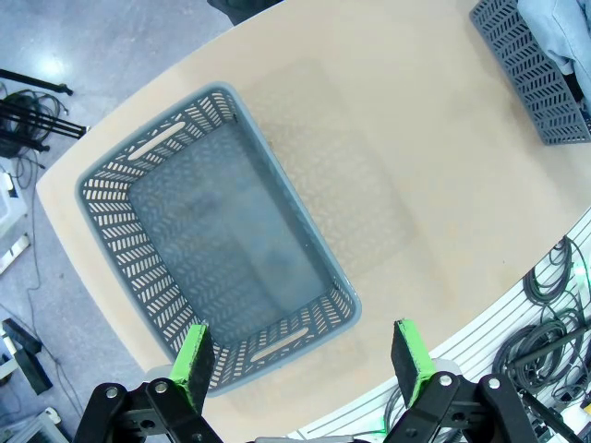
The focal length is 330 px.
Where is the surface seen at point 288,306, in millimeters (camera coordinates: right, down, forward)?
(-8, 121, 470)

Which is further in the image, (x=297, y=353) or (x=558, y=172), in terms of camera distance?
(x=558, y=172)

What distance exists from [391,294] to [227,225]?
0.261 m

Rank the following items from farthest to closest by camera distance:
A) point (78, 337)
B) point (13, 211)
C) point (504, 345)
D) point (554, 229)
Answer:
point (78, 337)
point (13, 211)
point (504, 345)
point (554, 229)

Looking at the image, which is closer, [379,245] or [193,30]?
[379,245]

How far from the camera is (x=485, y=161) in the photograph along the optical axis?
46.6 cm

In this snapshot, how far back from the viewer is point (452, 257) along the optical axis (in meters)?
0.475

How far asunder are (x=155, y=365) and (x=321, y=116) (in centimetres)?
46.9

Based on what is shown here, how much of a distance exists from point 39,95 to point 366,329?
71.69 inches

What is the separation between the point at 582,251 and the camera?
0.614 meters

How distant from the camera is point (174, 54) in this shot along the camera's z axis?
4.205ft

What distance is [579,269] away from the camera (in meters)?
0.632

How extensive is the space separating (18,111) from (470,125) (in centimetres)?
136.0

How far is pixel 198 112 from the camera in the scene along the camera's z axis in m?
0.365

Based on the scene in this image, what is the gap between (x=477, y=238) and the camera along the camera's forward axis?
475mm

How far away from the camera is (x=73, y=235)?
462 millimetres

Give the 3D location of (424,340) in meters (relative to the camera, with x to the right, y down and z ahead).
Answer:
(0.209, 0.188, 0.485)

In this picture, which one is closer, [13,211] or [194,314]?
[194,314]

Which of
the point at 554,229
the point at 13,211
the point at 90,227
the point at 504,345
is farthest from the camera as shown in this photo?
the point at 13,211

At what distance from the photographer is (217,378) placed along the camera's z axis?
37.9cm

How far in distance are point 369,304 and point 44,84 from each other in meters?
1.501

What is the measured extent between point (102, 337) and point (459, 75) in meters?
1.712

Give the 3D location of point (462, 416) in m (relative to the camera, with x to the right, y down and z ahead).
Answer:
(0.053, 0.062, 0.084)
